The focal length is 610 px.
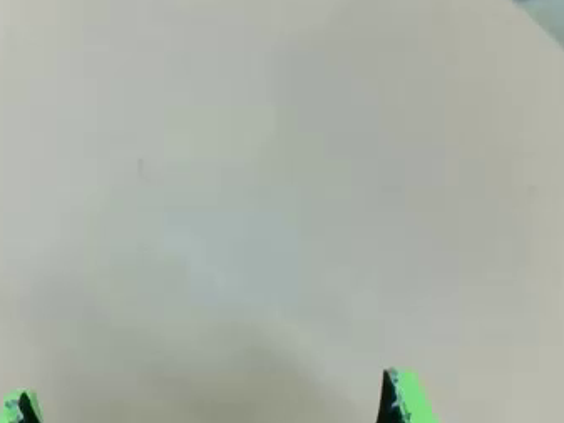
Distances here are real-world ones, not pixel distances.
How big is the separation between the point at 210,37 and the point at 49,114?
0.08 meters

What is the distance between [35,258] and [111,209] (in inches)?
1.45

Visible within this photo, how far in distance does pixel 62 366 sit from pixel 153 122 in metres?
0.11

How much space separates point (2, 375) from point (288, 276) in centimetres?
12.6

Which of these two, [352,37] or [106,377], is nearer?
[106,377]

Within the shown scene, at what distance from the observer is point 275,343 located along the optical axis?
250 mm

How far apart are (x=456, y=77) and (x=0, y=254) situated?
0.23 meters

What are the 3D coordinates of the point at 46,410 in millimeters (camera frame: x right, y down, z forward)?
(-93, 79, 219)

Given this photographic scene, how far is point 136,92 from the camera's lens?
25.3cm

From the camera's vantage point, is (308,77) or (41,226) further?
(308,77)

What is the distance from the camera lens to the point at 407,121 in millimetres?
288

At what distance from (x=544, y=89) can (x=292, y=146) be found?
15.9cm

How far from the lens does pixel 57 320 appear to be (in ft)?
0.74

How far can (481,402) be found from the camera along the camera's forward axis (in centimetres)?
27.4

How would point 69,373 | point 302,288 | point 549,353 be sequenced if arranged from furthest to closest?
point 549,353 > point 302,288 > point 69,373

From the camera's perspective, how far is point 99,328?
231mm

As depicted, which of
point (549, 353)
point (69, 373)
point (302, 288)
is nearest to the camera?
point (69, 373)

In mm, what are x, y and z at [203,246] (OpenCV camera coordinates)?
(-32, 14, 249)

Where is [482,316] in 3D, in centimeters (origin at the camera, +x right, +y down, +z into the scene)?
(9.8, 4.9, 28.2)

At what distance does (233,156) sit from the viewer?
260 millimetres

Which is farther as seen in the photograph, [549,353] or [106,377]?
[549,353]

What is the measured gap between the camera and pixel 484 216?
29.1 cm

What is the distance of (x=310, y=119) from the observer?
27.3 cm
